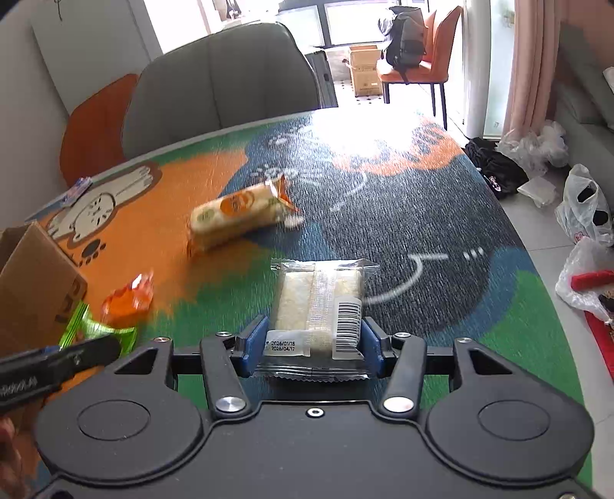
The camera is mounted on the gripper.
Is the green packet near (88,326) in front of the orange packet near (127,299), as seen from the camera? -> yep
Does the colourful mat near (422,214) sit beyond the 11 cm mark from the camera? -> yep
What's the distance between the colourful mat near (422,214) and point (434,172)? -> roughly 6 cm
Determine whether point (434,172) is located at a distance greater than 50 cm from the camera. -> nope
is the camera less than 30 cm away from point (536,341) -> yep
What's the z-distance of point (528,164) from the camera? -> roughly 124 cm
